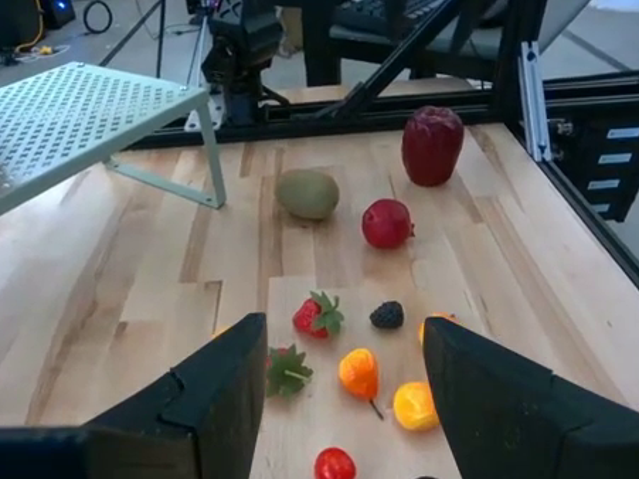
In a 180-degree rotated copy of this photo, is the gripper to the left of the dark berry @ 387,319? no
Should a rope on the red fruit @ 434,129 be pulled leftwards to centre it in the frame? yes
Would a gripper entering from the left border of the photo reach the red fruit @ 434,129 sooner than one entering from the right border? no
